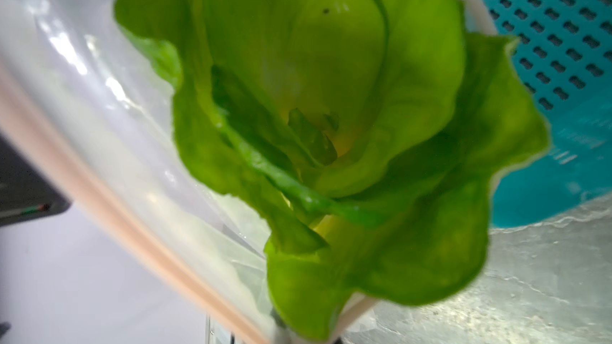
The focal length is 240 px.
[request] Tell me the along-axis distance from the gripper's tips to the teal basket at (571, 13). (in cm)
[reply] 13.0 cm ahead.
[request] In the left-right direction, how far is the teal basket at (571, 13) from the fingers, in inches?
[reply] 7.2 in right to line up with the teal basket at (571, 13).
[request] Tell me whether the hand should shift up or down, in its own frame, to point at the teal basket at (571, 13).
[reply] To aim directly at the teal basket at (571, 13), the end effector must shift, in its own frame, up.
